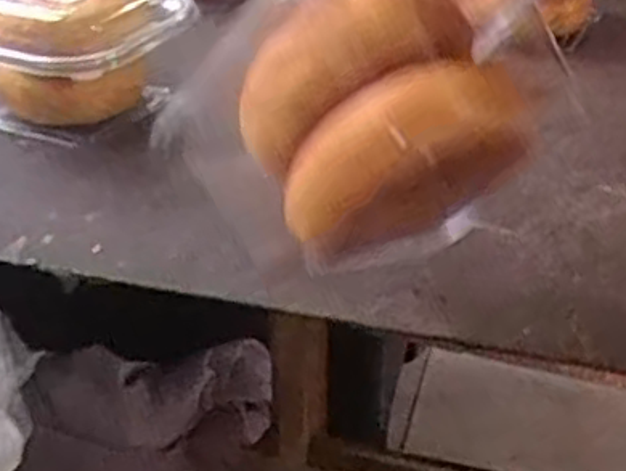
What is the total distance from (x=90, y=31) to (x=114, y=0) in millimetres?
29

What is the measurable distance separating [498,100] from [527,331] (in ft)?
0.453

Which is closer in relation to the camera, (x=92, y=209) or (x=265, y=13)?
(x=265, y=13)

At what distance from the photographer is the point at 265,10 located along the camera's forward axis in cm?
32.7

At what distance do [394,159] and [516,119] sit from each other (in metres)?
0.044

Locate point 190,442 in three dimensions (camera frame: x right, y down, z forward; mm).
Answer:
(-99, 166, 761)

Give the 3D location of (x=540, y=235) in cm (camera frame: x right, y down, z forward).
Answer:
(11.8, 0.0, 49.4)

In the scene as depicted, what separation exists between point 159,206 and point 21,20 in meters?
0.154

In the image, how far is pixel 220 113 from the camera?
35.8cm

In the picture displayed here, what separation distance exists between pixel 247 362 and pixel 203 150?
1.353 ft

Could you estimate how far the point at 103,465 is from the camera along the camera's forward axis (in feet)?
2.447

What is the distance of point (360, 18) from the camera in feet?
1.065

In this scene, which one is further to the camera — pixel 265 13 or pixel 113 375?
pixel 113 375

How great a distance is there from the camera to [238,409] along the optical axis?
758mm

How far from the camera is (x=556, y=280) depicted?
0.461 meters

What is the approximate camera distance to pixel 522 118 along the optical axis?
1.082 ft

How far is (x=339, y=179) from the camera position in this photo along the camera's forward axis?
0.332m

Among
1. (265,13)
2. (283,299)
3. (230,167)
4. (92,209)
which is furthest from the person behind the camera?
(92,209)

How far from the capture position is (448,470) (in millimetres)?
736

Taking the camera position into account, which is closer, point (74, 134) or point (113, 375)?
point (74, 134)

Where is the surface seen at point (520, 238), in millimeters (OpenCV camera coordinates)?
(106, 2, 488)

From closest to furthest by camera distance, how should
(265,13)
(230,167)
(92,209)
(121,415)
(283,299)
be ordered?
(265,13), (230,167), (283,299), (92,209), (121,415)

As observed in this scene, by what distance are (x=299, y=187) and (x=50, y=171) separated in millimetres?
258
